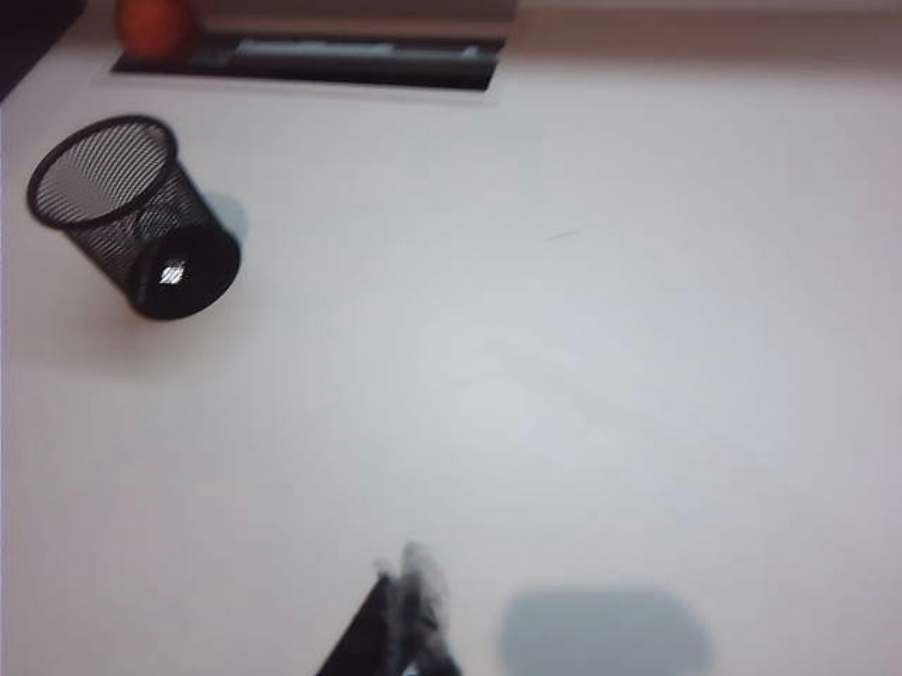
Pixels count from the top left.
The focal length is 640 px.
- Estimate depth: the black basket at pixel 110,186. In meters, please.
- I'd estimate 0.416 m.
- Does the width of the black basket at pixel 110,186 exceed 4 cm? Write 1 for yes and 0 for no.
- 1
